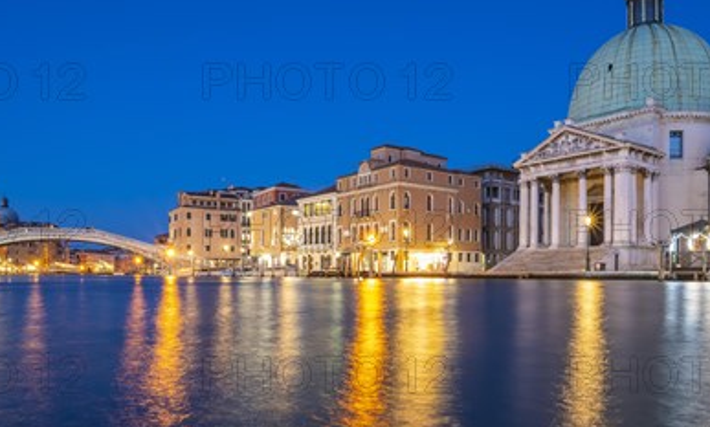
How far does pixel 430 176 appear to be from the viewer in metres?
76.2

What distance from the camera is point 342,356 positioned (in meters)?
7.95

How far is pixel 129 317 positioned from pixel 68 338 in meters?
4.30

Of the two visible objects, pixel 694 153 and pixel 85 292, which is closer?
pixel 85 292

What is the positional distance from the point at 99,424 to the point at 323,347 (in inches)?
179

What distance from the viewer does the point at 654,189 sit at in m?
63.6

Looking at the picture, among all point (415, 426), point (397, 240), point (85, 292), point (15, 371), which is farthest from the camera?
point (397, 240)

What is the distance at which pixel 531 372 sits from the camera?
6.54 m

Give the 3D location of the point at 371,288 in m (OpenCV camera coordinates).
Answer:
(0.83, 3.72, 32.73)

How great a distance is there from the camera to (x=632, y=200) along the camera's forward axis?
6054 cm

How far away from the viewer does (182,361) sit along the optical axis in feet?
24.7

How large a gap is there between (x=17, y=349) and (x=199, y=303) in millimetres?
11228

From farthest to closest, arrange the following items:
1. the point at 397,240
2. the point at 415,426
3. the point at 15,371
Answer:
the point at 397,240 → the point at 15,371 → the point at 415,426

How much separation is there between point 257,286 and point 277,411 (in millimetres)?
32386

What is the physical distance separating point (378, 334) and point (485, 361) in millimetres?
3341

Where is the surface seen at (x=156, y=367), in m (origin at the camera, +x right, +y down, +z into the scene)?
(-2.11, 1.65, 7.14)

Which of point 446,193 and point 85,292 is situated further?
point 446,193

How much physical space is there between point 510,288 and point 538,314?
1751 centimetres

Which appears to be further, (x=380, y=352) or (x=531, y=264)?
(x=531, y=264)

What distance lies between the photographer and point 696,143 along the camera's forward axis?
63224 millimetres

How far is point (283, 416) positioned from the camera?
15.6 ft

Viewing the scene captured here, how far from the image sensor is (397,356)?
25.8 feet

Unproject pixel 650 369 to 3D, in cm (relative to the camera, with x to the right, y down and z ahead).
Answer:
(310, 164, 682)
